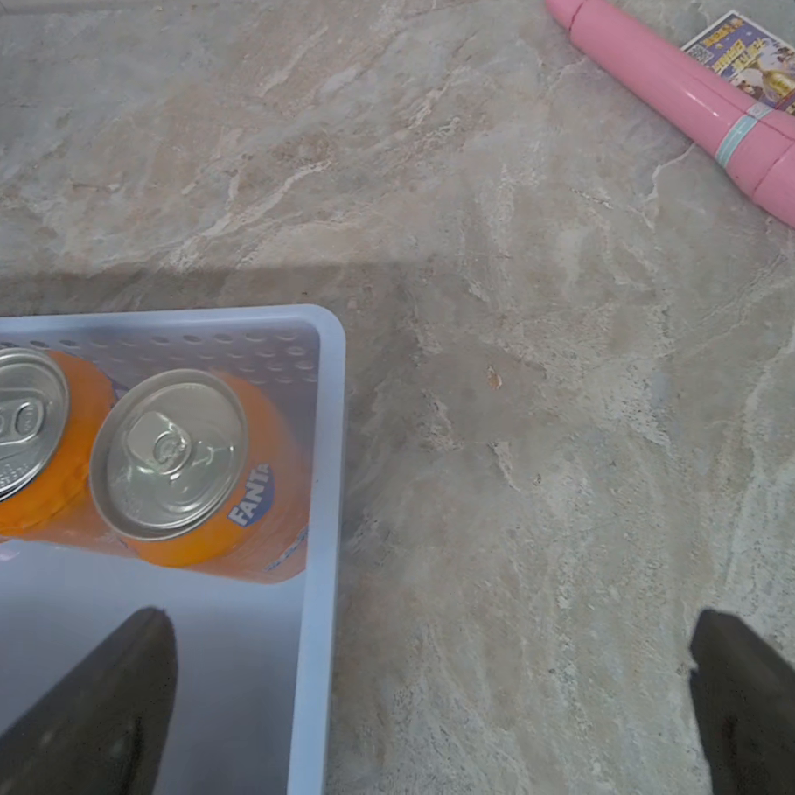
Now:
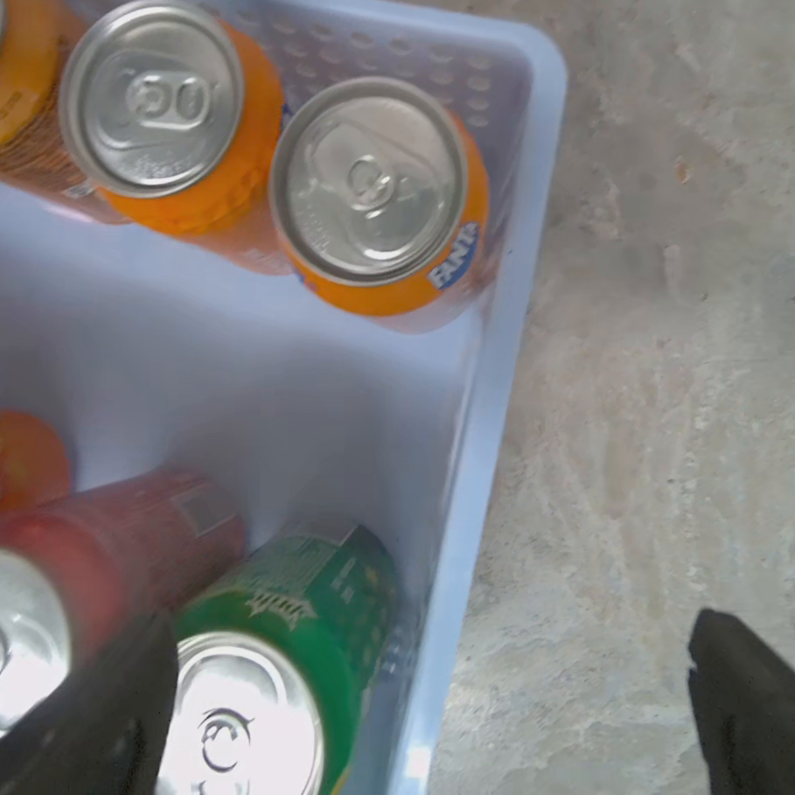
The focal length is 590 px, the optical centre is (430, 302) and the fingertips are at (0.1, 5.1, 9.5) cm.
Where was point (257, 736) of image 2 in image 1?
out of view
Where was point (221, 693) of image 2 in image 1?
out of view
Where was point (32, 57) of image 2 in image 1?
out of view
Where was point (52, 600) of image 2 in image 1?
out of view
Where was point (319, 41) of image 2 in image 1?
[161, 347]
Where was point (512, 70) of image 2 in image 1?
[310, 337]
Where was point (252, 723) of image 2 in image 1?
out of view
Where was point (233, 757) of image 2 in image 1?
out of view
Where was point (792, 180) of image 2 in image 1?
[583, 366]
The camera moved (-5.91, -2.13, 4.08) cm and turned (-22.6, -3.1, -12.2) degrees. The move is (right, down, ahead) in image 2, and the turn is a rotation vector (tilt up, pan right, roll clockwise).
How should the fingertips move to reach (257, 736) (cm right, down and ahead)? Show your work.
Match in image 1: out of view, so can't triangulate
Depth by eye: about 15.3 cm
Right of the camera: about -4.5 cm
Down from the camera: about 10.5 cm
From the fingertips = (right, down, depth) - fingertips = (-4.5, 10.5, 15.3) - (0.1, 5.1, 9.5) = (-4.6, 5.4, 5.8) cm
Would the fingertips close on that exact spot? no
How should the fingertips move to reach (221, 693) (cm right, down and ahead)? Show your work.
Match in image 1: out of view, so can't triangulate
Depth by eye: about 15.5 cm
Right of the camera: about -5.5 cm
Down from the camera: about 9.5 cm
From the fingertips = (right, down, depth) - fingertips = (-5.5, 9.5, 15.5) - (0.1, 5.1, 9.5) = (-5.6, 4.4, 6.0) cm
Would the fingertips close on that exact spot? no
